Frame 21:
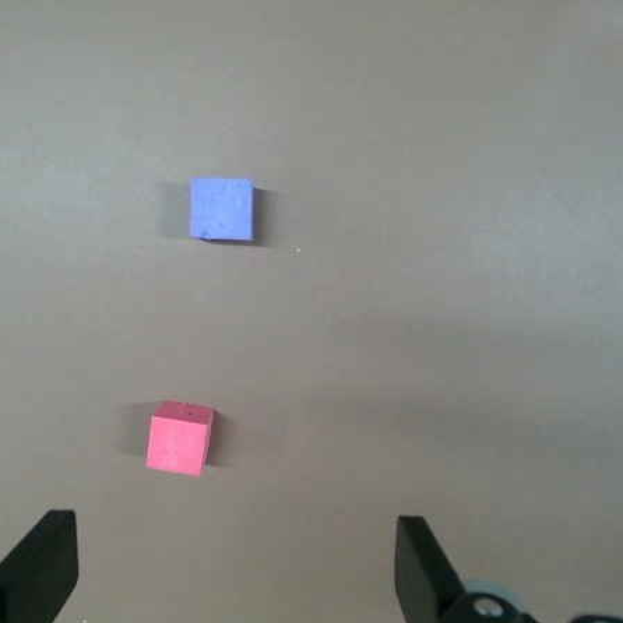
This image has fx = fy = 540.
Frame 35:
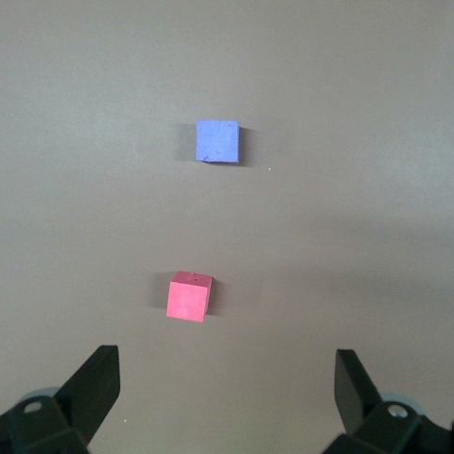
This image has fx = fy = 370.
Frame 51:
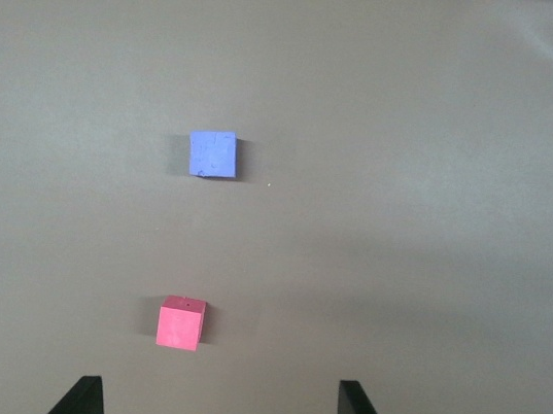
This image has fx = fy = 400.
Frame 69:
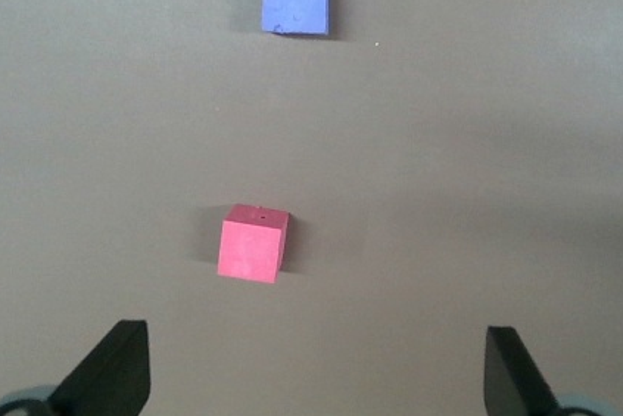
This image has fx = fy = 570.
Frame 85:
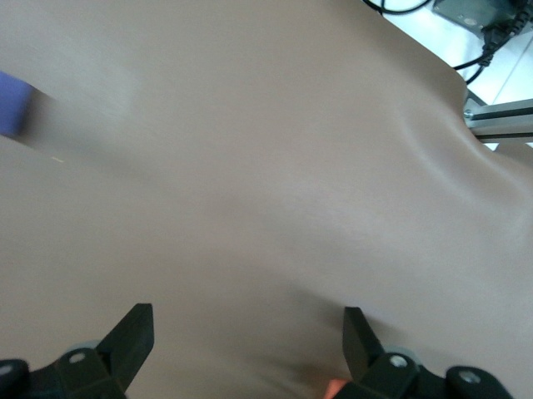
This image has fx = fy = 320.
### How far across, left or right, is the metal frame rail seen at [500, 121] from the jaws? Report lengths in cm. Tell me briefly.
Best guess: 30.1 cm right.

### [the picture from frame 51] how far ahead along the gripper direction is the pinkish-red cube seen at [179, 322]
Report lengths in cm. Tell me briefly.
About 40.9 cm along the axis.

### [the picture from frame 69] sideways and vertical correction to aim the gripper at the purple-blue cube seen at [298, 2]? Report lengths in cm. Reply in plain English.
Needs 4.3 cm left and 16.1 cm up to point at the purple-blue cube seen at [298, 2].

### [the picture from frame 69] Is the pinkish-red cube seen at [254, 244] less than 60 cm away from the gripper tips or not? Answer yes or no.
yes

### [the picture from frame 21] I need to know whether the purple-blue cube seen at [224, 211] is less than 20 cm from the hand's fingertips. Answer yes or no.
no

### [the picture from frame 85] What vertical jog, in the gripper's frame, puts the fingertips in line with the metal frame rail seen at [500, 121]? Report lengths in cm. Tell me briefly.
Approximately 14.3 cm up.

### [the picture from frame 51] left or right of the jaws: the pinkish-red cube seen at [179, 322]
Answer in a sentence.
For the pinkish-red cube seen at [179, 322], it's left.

